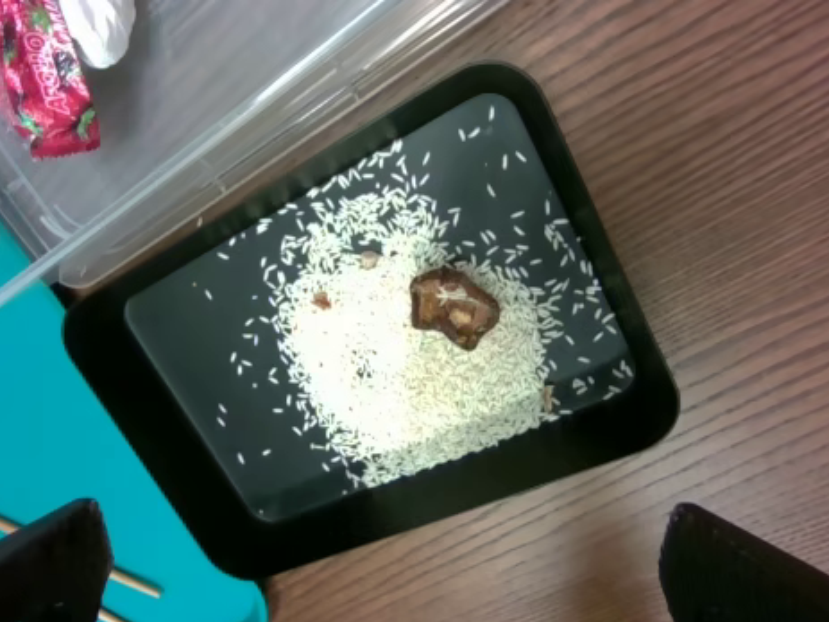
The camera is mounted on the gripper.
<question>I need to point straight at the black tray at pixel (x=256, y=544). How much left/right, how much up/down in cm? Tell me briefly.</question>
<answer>7.9 cm left and 20.4 cm down, then it's aligned.</answer>
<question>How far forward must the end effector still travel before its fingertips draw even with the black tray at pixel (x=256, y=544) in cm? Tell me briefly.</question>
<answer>Around 19.7 cm forward.</answer>
